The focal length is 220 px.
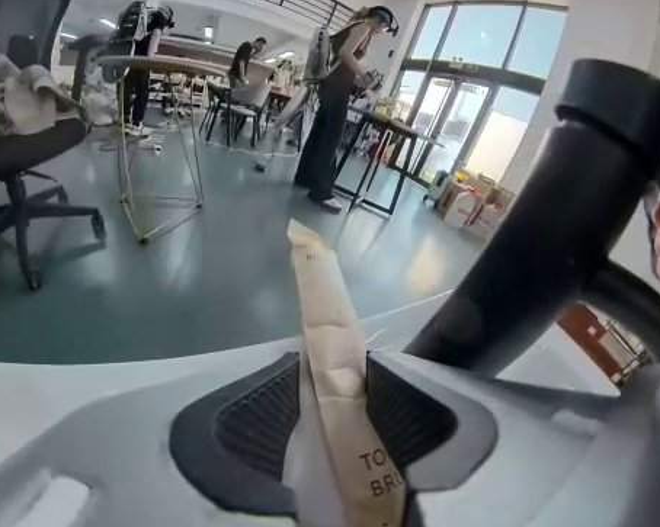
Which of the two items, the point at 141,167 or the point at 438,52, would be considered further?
the point at 438,52

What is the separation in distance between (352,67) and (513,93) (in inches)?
140.02

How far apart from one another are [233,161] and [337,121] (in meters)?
1.04

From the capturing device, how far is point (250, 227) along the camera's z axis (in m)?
1.09

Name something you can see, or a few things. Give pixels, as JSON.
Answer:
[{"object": "paper-wrapped toothbrush", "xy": [324, 312]}]

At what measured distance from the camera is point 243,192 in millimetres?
1371

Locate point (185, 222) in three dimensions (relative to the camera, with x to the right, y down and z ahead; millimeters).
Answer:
(-684, -183, 924)

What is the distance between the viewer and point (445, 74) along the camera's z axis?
10.561 ft

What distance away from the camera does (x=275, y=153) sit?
2.48 meters

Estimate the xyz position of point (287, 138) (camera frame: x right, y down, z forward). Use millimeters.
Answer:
(-769, -2196, 3487)

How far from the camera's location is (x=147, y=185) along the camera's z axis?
1047 millimetres

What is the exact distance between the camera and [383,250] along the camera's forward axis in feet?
4.50

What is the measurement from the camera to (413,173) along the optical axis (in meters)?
4.33

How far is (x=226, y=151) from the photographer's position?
1.98 m

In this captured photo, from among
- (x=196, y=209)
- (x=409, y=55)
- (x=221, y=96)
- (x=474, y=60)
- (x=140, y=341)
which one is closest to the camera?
(x=140, y=341)

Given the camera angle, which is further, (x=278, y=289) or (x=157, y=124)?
(x=157, y=124)

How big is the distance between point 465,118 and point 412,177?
1.62 metres

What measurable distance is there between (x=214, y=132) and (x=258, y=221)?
2083mm
